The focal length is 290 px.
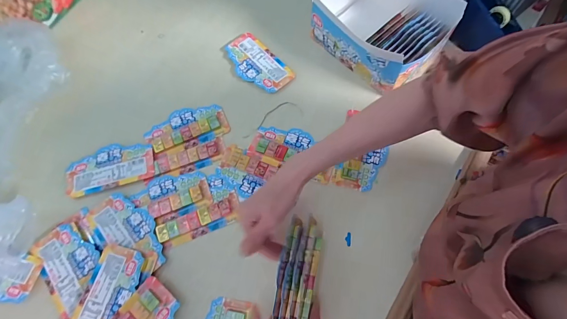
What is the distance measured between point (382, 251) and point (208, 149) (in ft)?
1.08

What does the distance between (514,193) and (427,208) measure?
25.9 cm

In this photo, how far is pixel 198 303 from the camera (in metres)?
0.43

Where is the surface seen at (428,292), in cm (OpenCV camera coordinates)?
(15.0, 13.7, 30.4)

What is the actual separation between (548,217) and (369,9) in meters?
0.55

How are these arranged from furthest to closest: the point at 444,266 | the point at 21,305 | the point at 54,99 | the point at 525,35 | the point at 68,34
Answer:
the point at 68,34, the point at 54,99, the point at 21,305, the point at 444,266, the point at 525,35

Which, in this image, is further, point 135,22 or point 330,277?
point 135,22

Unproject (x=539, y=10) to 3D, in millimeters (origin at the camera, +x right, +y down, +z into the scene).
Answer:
(508, -295, 584)

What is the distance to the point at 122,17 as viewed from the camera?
2.122ft

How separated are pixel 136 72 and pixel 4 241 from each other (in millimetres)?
348

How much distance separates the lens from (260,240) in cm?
34.9

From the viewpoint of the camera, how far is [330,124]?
531mm

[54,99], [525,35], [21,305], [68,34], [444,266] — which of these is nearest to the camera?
[525,35]

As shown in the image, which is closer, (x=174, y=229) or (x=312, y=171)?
(x=312, y=171)

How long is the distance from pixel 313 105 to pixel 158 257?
1.175ft

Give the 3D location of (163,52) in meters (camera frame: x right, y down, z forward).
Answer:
(-0.242, -0.215, 0.593)

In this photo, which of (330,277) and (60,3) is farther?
(60,3)

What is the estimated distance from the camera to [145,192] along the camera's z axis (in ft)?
1.60

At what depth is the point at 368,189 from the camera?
47.5 cm

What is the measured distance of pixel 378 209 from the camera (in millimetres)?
472

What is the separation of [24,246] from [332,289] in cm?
46.7

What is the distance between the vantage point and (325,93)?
54.7 centimetres

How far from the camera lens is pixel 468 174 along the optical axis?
1.504 ft
